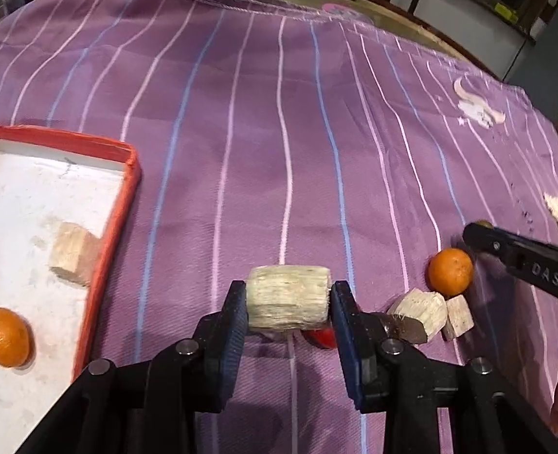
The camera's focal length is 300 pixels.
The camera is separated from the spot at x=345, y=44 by thirty-one centimetres.
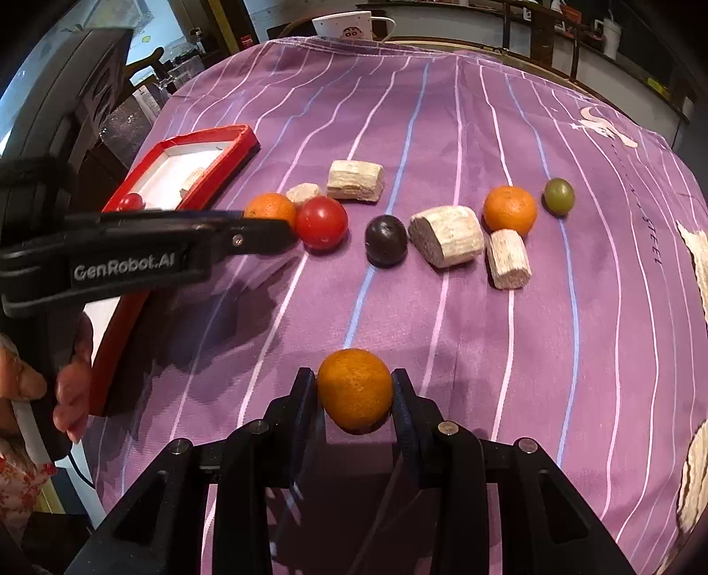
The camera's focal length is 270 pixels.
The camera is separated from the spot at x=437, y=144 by nineteen centimetres.
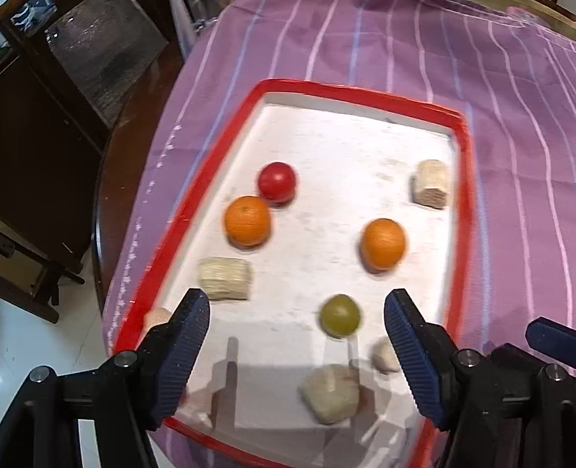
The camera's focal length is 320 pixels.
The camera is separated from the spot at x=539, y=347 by twelve centimetres.
